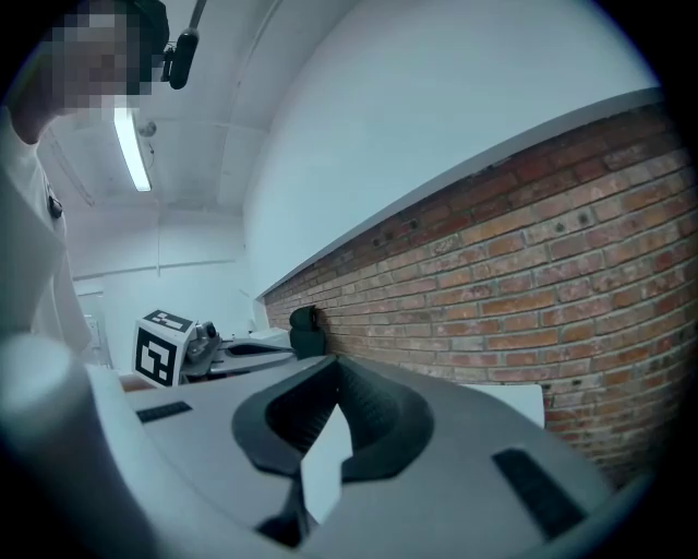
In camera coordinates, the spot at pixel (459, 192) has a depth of 43.6 centimeters.
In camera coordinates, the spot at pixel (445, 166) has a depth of 34.5 centimeters.
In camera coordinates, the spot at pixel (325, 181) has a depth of 71.4 centimeters.
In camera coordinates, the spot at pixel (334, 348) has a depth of 104.7 centimeters.
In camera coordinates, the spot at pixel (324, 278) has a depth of 105.7 centimeters.
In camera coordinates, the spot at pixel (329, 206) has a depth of 71.3 centimeters.
